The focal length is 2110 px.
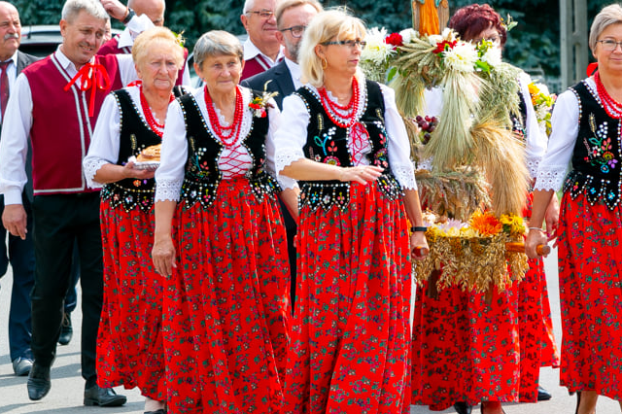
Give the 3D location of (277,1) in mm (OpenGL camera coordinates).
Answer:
(-212, 1302, -13339)

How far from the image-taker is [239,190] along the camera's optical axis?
10375 millimetres

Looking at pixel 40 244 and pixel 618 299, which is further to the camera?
pixel 40 244

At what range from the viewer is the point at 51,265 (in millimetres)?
12046

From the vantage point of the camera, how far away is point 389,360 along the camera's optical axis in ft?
31.3

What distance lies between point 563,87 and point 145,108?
1878 centimetres

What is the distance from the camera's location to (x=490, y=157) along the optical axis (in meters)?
10.7

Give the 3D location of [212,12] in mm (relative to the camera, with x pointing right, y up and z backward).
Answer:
(-2116, 4181, -45191)

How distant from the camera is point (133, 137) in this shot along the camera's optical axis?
36.8 ft

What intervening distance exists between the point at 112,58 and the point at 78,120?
60cm

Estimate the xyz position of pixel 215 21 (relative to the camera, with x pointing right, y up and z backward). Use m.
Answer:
(-1.90, 3.67, -41.74)

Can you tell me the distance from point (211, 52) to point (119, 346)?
6.50 feet

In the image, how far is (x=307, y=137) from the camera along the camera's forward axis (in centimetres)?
960

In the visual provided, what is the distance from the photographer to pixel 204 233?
10343 millimetres

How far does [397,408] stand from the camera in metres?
9.53

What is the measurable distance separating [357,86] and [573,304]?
156 centimetres

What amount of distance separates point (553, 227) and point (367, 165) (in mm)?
1624

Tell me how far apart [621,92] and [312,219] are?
5.53 ft

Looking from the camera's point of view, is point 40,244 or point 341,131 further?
point 40,244

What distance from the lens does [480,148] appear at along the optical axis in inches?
424
